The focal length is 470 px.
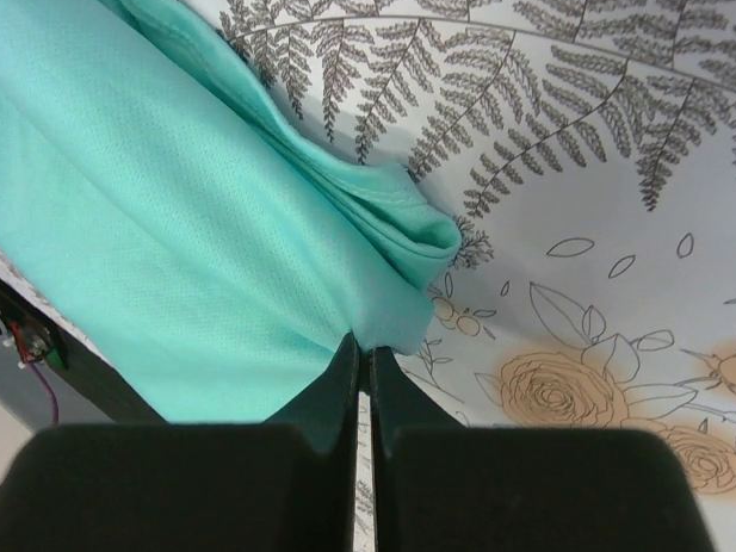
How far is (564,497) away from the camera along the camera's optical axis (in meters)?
0.030

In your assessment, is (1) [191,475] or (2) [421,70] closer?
(1) [191,475]

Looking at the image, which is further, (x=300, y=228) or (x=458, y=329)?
(x=458, y=329)

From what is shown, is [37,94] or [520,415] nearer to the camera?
[37,94]

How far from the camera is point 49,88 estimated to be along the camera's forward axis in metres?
0.140

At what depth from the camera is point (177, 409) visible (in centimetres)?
19.6

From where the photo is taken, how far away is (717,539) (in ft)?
0.486

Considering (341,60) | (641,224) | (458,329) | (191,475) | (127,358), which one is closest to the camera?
(191,475)

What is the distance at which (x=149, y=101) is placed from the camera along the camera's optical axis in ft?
0.458

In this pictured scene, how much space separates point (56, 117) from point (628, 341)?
0.181 metres

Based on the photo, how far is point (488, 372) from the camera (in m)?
0.165

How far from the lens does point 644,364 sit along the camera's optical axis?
0.131 meters

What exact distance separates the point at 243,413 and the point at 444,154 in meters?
0.124

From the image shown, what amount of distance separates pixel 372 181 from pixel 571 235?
2.26 inches

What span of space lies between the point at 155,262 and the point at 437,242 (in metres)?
0.102

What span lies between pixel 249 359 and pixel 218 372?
0.018 meters

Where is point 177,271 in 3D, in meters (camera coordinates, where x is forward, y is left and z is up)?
(0.166, 0.068, 0.002)

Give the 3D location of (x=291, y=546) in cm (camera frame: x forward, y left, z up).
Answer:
(3.8, 0.6, -2.2)

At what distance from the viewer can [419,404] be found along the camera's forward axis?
0.088 metres

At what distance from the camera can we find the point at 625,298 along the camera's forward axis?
0.124m

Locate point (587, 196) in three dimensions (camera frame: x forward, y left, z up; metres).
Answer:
(0.116, -0.055, 0.020)

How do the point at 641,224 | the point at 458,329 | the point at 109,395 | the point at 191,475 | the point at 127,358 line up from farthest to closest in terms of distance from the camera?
the point at 109,395 → the point at 127,358 → the point at 458,329 → the point at 641,224 → the point at 191,475

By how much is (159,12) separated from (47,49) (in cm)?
3.5
